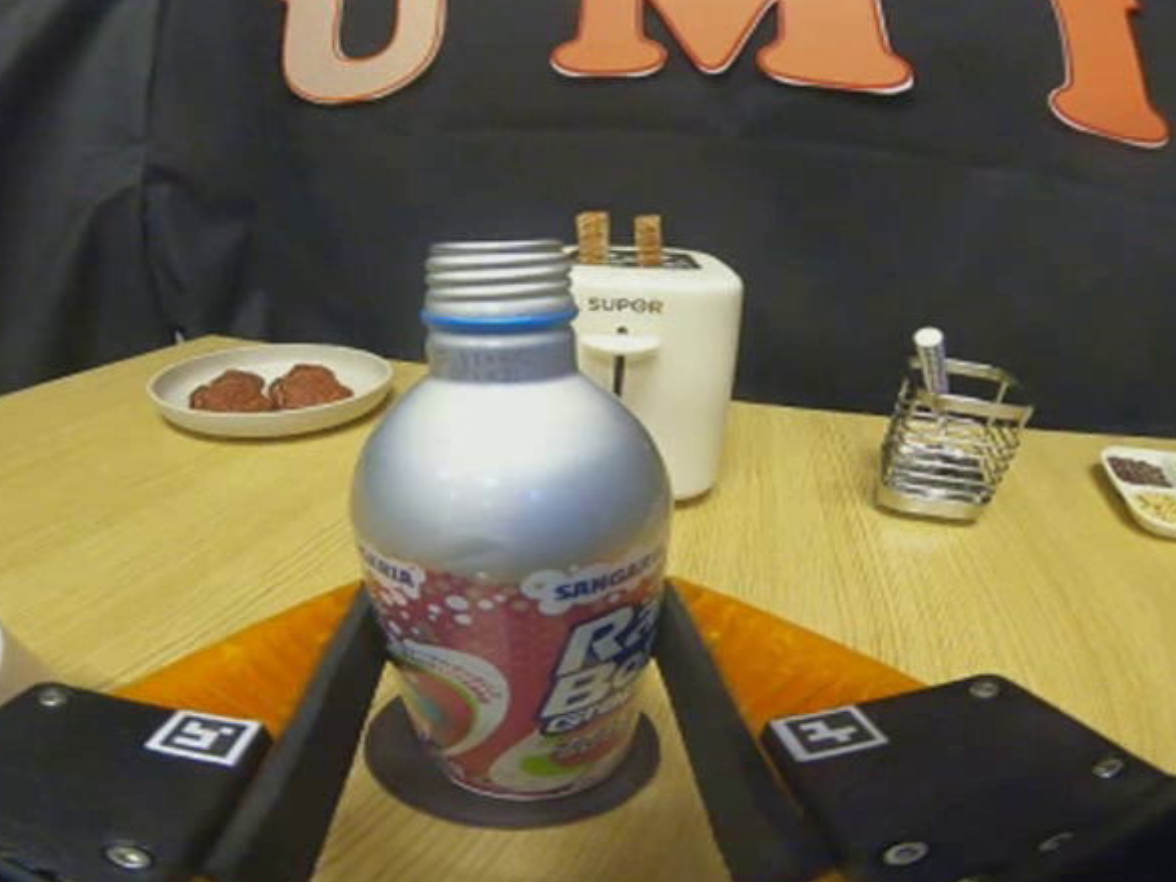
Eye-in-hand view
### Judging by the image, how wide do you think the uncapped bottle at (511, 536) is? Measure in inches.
It measures about 2.3 in.

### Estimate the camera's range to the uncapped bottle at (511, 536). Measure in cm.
Depth: 10.2 cm.

